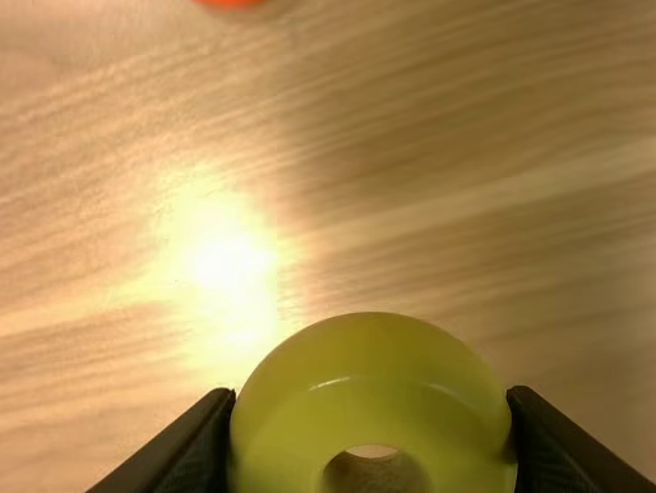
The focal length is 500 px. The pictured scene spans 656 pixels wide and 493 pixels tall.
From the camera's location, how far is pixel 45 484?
0.22 metres

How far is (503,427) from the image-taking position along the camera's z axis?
0.261 ft

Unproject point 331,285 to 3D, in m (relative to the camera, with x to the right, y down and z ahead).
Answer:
(0.001, 0.015, 0.199)

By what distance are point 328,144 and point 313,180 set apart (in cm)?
1.4

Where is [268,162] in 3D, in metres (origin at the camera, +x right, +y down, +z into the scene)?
(-0.022, -0.031, 0.185)

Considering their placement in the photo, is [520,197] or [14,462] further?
[14,462]

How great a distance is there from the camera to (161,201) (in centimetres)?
18.9

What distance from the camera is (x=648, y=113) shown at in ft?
0.59

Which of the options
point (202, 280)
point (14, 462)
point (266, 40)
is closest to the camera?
point (266, 40)

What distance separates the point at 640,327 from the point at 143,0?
23.1 cm

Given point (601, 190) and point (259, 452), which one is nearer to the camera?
point (259, 452)

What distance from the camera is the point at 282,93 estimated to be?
0.586 ft

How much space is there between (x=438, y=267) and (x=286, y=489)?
0.13 metres

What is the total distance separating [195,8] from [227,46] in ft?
0.05

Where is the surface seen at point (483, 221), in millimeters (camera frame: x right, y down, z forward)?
(61, -10, 192)

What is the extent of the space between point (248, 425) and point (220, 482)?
0.45 inches

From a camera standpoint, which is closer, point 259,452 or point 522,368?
point 259,452

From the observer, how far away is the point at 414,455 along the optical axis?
80 millimetres

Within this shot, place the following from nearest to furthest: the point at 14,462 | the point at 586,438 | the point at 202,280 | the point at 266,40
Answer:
the point at 586,438, the point at 266,40, the point at 202,280, the point at 14,462

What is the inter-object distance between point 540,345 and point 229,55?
0.17m

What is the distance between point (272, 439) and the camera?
80mm

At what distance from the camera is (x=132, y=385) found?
0.21 meters

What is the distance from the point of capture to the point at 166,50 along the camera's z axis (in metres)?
0.17
